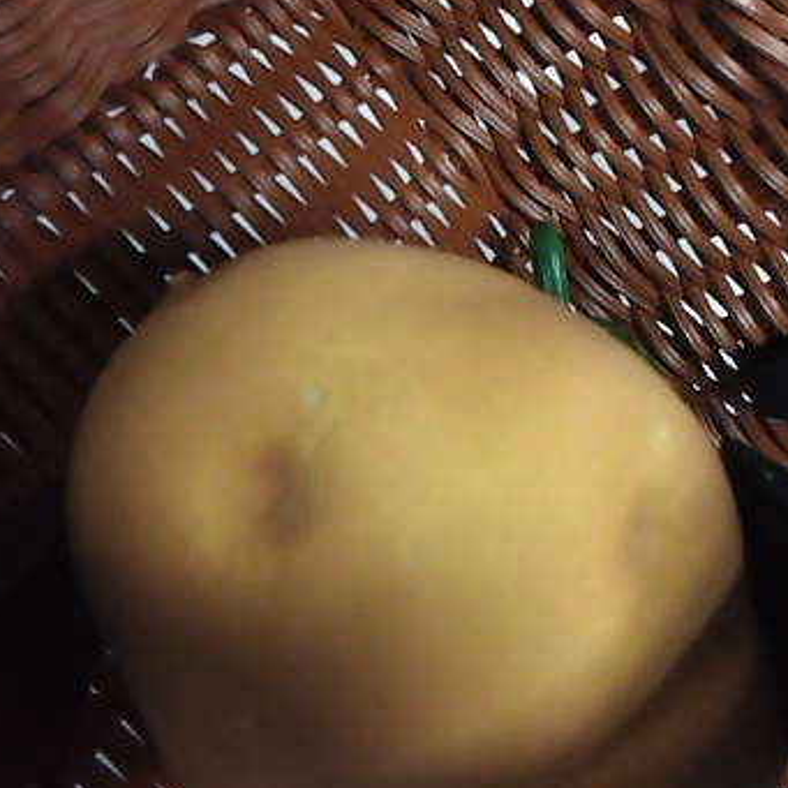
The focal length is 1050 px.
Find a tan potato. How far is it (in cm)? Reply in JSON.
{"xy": [410, 537], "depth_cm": 8.6}
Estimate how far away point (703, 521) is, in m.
0.100
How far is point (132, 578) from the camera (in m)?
0.091
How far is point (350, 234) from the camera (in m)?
0.222
